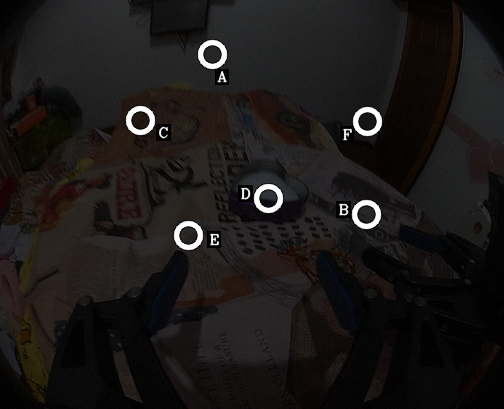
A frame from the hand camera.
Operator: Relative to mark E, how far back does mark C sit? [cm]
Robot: The depth of mark C exceeds that of mark E by 31.6 cm.
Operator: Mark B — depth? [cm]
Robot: The camera is separated from mark B by 25.5 cm.
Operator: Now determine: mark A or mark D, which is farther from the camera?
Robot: Of mark A and mark D, the more distant from the viewpoint is mark A.
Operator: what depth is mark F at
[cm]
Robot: In camera coordinates, mark F has a depth of 174.3 cm.
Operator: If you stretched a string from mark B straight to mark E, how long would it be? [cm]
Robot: As the crow flies, mark B to mark E is 24.8 cm.
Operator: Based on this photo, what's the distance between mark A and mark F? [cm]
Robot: The actual distance between mark A and mark F is close to 172.4 cm.
